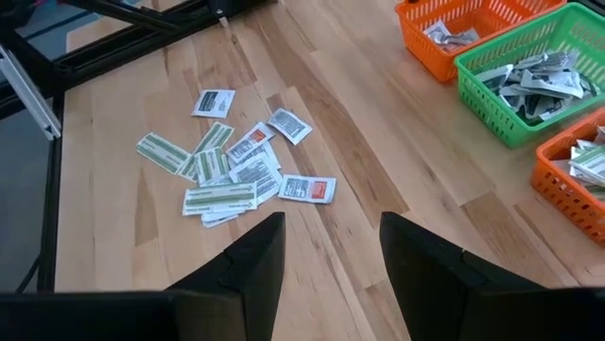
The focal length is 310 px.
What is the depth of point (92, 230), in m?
0.38
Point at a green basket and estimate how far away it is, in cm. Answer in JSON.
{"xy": [568, 29], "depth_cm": 34.1}
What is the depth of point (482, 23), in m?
0.42
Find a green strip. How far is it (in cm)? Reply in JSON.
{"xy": [144, 151], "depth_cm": 42.6}
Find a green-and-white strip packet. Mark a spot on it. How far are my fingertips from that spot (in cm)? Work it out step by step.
Where the fingertips would meet: pixel (337, 223), depth ≈ 10.9 cm
Green-and-white strip packet: pixel (166, 154), depth ≈ 41.5 cm
Forward = object depth − fingertip depth = 41.5 − 10.9 = 30.6 cm
Right of the fingertips ≈ -20.2 cm
Down from the fingertips ≈ -4.0 cm
Total distance = √(forward² + right² + down²) = √(30.6² + (-20.2)² + (-4.0)²) = 36.9 cm
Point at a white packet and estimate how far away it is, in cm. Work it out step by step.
Location: (301, 188)
Edge pixels: (280, 187), (334, 191)
Size in pixels = √((334 − 280)² + (191 − 187)²) = 54 px
Real size ≈ 6.2 cm
Depth = focal length × real size ÷ size in pixels = 310 × 6.2 ÷ 54 = 35.6 cm
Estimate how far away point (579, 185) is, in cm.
24.1
